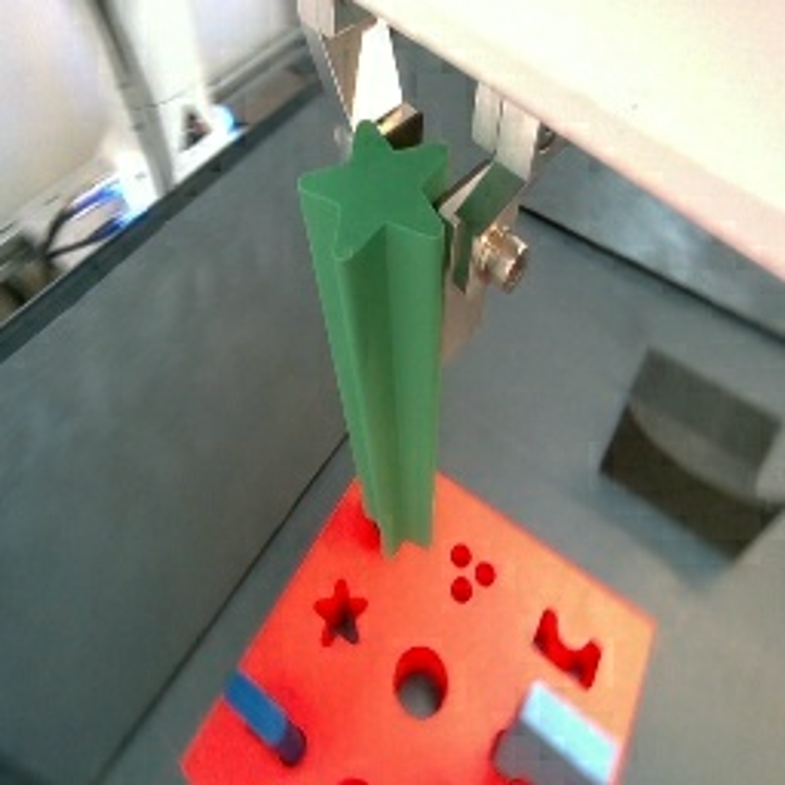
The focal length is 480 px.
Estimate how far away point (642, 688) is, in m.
0.358
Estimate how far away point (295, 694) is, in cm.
32.0
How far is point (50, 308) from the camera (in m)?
0.348
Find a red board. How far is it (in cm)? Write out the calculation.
Position in the image: (467, 608)
Edge pixels: (262, 630), (651, 630)
Size in pixels = 651 - 262 = 389 px
Real size ~ 27.2 cm
Depth = focal length * real size / size in pixels = 480 * 27.2 / 389 = 33.6 cm
